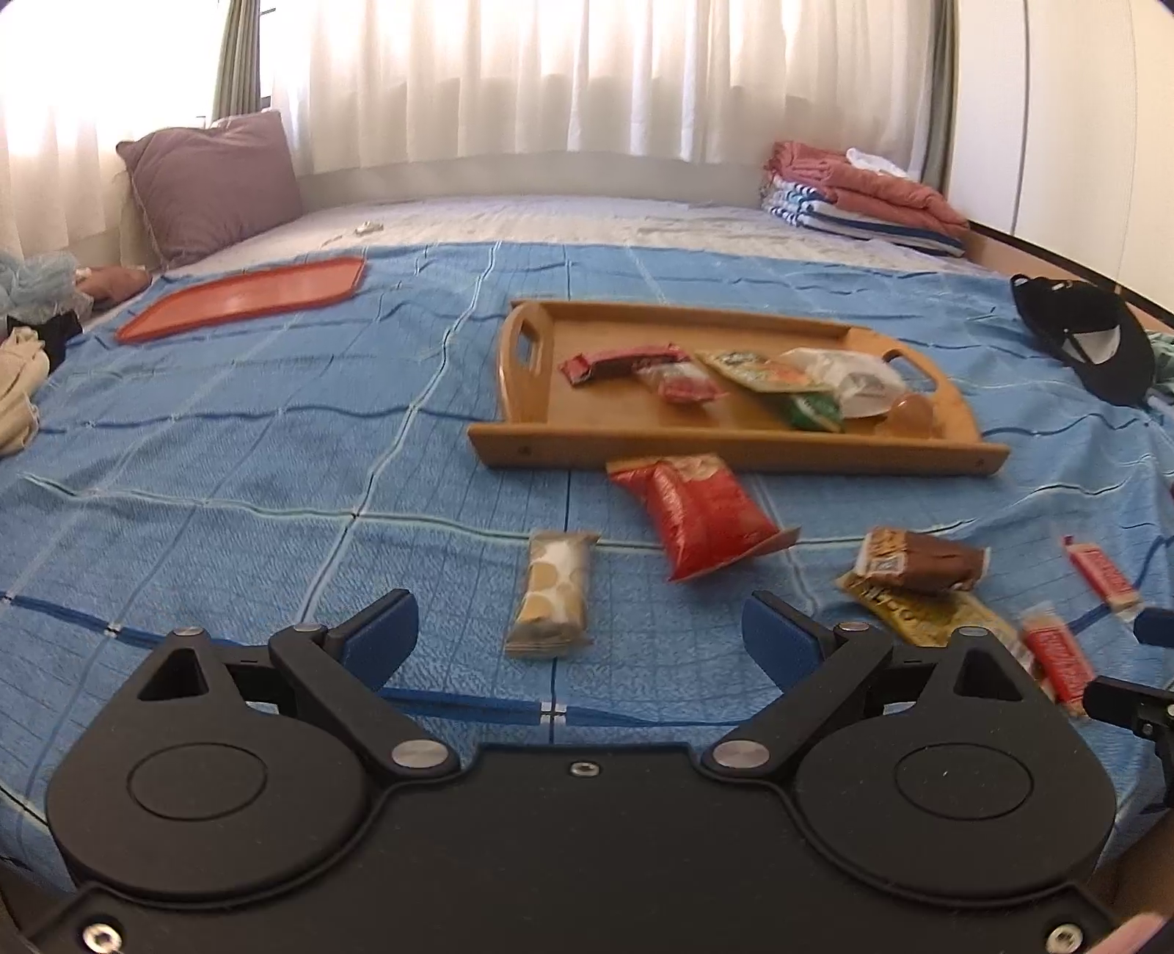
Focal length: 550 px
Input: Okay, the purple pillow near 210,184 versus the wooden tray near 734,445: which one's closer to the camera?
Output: the wooden tray
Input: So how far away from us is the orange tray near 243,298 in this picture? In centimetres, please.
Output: 62.6 cm
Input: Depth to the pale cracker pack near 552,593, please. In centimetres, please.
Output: 21.0 cm
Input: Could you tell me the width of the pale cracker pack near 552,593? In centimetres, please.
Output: 2.5 cm
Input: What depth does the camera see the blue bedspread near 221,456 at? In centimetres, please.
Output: 30.8 cm
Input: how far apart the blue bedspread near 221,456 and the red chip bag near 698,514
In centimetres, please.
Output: 30.2 cm
